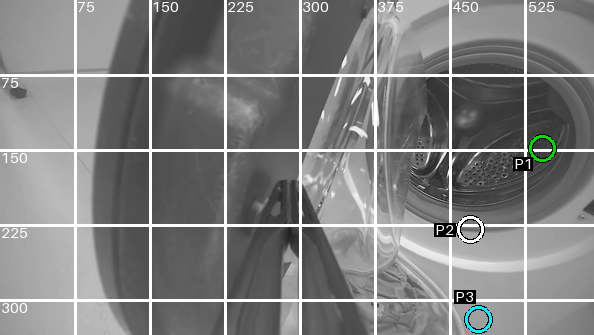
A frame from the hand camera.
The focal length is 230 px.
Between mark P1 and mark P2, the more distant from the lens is mark P2.
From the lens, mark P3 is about 45 cm away.
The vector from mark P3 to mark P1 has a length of 37 cm.
